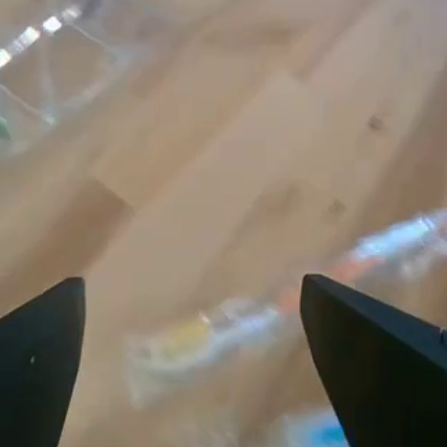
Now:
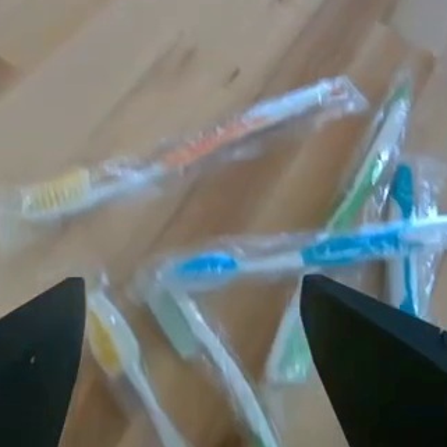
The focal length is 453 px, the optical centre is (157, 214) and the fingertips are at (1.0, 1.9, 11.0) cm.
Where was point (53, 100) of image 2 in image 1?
[168, 240]
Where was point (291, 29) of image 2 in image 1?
[388, 159]
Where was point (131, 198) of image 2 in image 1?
[251, 346]
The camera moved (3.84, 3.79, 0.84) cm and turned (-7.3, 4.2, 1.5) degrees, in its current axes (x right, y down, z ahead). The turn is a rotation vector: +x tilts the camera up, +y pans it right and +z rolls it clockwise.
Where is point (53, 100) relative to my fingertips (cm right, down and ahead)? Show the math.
In image 1: (168, 240)
Lens distortion: small
With the camera's turn undone = (168, 240) rotated by (7.3, -4.2, -1.5) degrees = (135, 182)
Disparity in x = 135 - 53 = 82 px
Pixels from centre = 135 - 157 = -22 px
Depth = (focal length * move right - pixels from centre * move ahead) / disparity = (453 * 3.84 - (-22) * 0.84) / 82 = (1739.52 - (-18.48)) / 82 = 1758 / 82 = 21.4 cm
Right of the camera = (x - centre x) * depth / focal length = (53 - 157) * 21.4 / 453 = -4.9 cm
Down from the camera = (y - centre y) * depth / focal length = (100 - 214) * 21.4 / 453 = -5.4 cm
From the fingertips = (right, down, depth) - fingertips = (-4.9, -5.4, 21.4) - (1.0, 1.9, 11.0) = (-5.9, -7.3, 10.4) cm
Is that point where the fingertips would close? no
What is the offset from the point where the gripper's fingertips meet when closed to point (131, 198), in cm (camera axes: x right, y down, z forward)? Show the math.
In image 1: (251, 346)
Lens distortion: small
With the camera's turn undone = (251, 346) rotated by (7.3, -4.2, -1.5) degrees = (217, 282)
Disparity in x = 217 - 131 = 86 px
Pixels from centre = 217 - 157 = 60 px
Depth = (focal length * move right - pixels from centre * move ahead) / disparity = (453 * 3.84 - 60 * 0.84) / 86 = (1739.52 - 50.4) / 86 = 1689.12 / 86 = 19.6 cm
Right of the camera = (x - centre x) * depth / focal length = (131 - 157) * 19.6 / 453 = -1.1 cm
Down from the camera = (y - centre y) * depth / focal length = (198 - 214) * 19.6 / 453 = -0.7 cm
From the fingertips = (right, down, depth) - fingertips = (-1.1, -0.7, 19.6) - (1.0, 1.9, 11.0) = (-2.1, -2.6, 8.6) cm
Is that point where the fingertips would close? no
